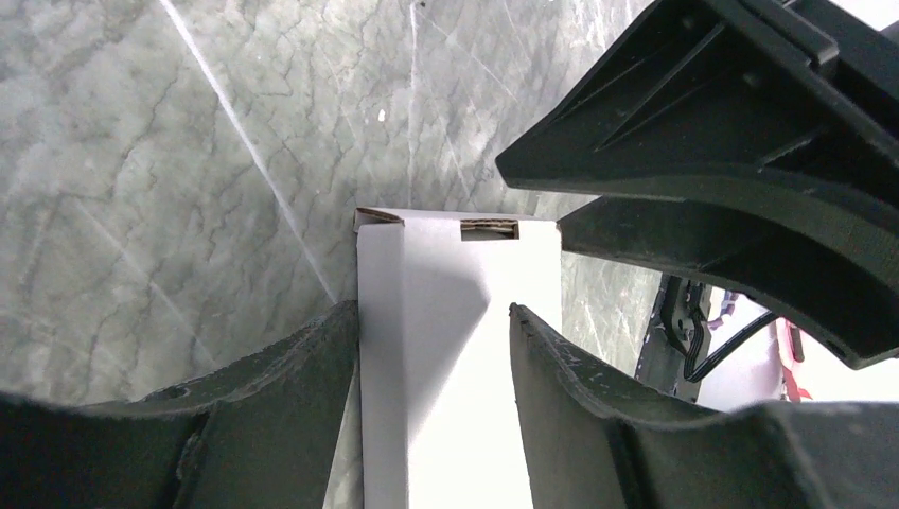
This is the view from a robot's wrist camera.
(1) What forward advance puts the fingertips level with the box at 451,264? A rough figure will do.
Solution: Roughly 1 cm.
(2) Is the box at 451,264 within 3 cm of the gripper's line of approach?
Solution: Yes.
